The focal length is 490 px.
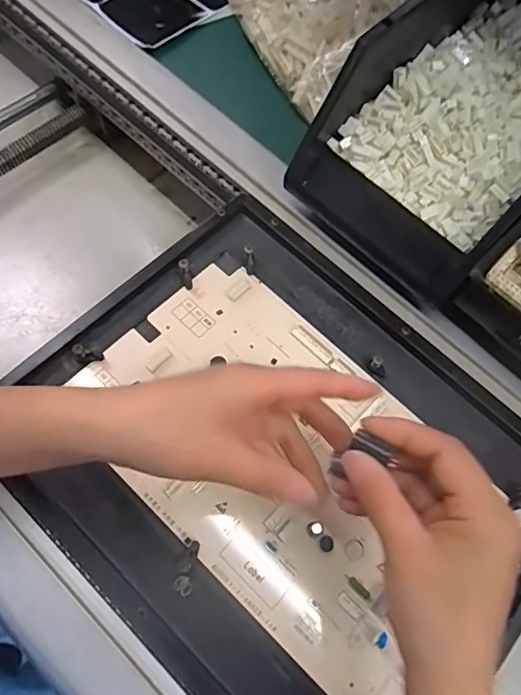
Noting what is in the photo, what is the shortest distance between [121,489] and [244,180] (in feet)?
0.878

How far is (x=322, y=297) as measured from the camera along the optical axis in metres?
0.388

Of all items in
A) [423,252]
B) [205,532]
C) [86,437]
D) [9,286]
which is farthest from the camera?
[9,286]

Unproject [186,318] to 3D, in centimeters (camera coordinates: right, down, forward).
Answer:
(-5.6, -2.1, 37.1)

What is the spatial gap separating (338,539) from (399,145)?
291mm

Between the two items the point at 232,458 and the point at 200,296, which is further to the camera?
the point at 200,296

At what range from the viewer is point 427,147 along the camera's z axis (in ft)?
1.254

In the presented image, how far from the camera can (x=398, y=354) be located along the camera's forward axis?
0.374m

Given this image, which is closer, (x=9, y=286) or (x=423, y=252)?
(x=423, y=252)

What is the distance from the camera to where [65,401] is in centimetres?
23.5

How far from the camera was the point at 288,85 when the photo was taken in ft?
1.480

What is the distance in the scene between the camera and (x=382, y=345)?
37.3 cm

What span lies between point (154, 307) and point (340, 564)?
0.223 m

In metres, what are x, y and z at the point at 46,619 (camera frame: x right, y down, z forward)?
(-0.122, 0.156, 0.274)

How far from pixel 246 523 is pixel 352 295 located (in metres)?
0.189

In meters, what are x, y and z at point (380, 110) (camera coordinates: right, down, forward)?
(0.091, -0.178, 0.381)

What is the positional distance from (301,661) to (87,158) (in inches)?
20.68

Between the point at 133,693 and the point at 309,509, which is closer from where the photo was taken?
the point at 133,693

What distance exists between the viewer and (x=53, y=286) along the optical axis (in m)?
0.489

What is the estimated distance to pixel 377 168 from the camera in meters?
0.377

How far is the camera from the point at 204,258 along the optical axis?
1.289 feet

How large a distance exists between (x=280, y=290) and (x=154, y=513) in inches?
7.46

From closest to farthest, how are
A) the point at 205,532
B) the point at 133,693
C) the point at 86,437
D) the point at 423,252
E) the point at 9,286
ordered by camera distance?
the point at 86,437
the point at 133,693
the point at 205,532
the point at 423,252
the point at 9,286
